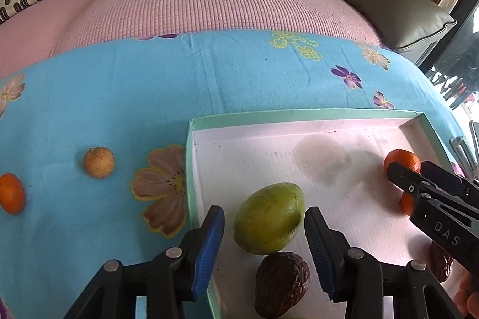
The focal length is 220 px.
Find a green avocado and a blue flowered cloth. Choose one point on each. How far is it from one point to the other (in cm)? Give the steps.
Green avocado: at (269, 218), depth: about 11.3 cm
Blue flowered cloth: at (129, 96), depth: about 17.6 cm
Gap across the image: about 15.9 cm
Depth gap = 17.6 - 11.3 = 6.3 cm
Total distance = sqrt(gap across the image^2 + depth gap^2) = sqrt(15.9^2 + 6.3^2) = 17.1 cm
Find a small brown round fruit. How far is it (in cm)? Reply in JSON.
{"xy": [99, 158], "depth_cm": 12.5}
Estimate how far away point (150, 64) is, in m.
0.200
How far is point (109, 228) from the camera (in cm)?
12.0
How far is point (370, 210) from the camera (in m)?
0.172
